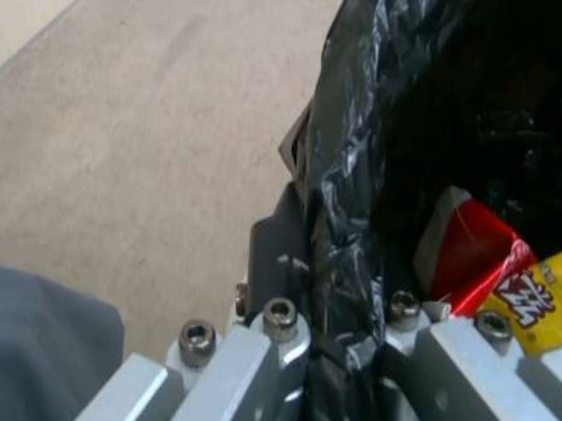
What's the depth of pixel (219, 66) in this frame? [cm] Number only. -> 94.1
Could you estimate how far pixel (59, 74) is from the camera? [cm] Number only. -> 99.4
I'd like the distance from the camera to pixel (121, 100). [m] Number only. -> 0.899
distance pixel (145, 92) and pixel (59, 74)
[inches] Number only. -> 10.5
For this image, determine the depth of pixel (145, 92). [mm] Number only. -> 909
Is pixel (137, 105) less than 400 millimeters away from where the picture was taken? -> no
